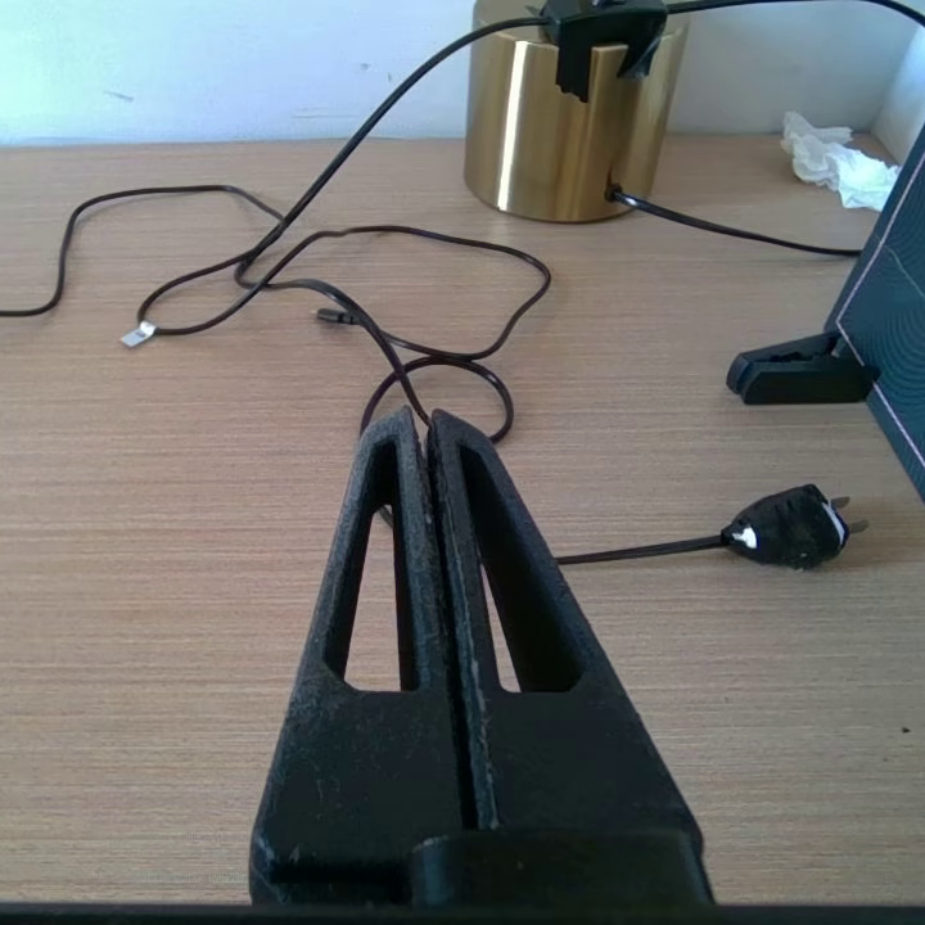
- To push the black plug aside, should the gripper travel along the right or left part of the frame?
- Right.
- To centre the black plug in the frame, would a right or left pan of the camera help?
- Right.
